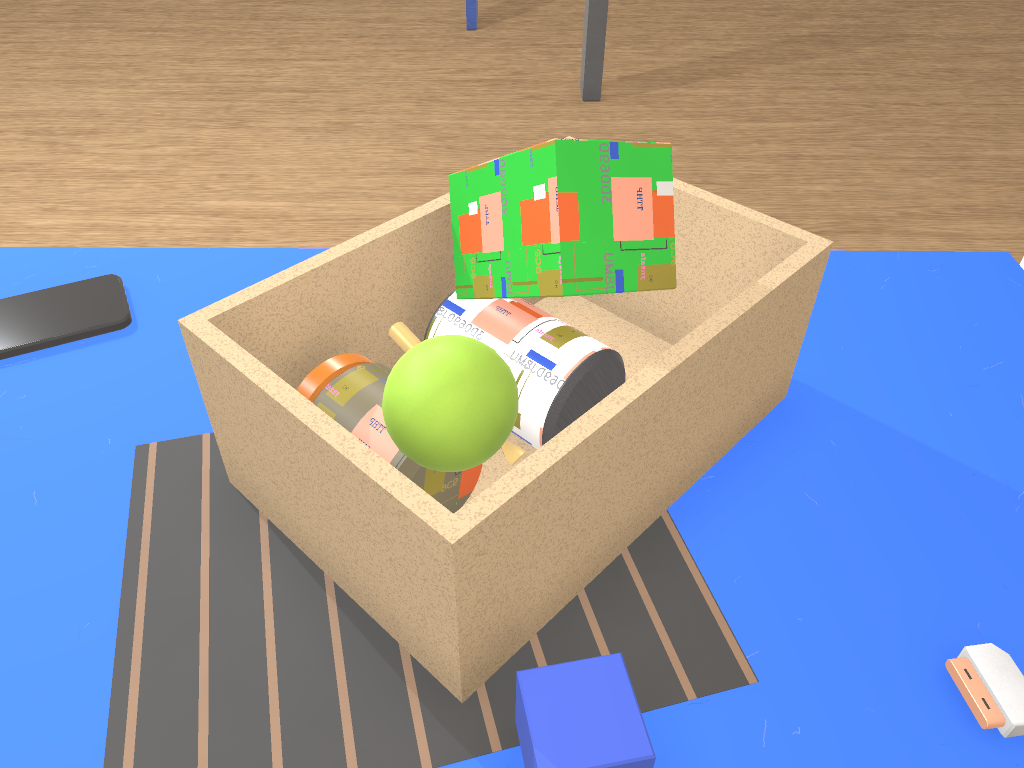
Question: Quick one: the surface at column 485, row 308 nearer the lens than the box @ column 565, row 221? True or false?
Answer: false

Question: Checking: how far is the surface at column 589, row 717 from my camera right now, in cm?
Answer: 33.4 centimeters

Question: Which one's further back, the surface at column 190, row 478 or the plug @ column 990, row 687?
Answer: the surface at column 190, row 478

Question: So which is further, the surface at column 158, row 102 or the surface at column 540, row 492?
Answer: the surface at column 158, row 102

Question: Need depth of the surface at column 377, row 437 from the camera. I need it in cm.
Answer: 41.6 centimeters

